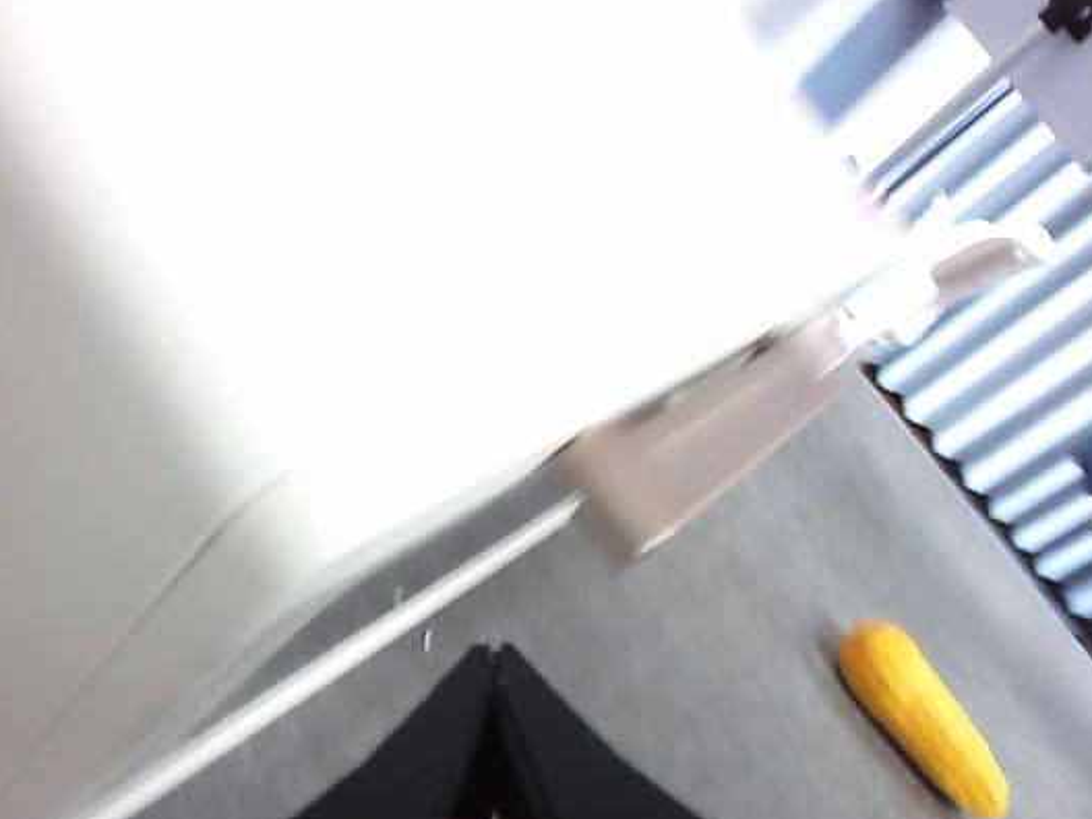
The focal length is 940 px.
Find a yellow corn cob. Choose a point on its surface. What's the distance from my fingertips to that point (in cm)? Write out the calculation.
Where the fingertips would meet: at (498, 712), depth ~ 12.3 cm
Yellow corn cob: at (925, 714), depth ~ 55.0 cm
Forward = object depth - fingertip depth = 55.0 - 12.3 = 42.7 cm
Right of the fingertips ~ 25.2 cm
Down from the fingertips ~ 10.3 cm
Straight-line distance = sqrt(forward**2 + right**2 + down**2) = sqrt(42.7**2 + 25.2**2 + 10.3**2) = 50.6 cm
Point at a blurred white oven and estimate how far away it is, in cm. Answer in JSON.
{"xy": [230, 240], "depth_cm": 12.6}
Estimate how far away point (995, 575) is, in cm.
81.3
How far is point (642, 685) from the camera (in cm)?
45.6
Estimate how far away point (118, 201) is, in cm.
11.7
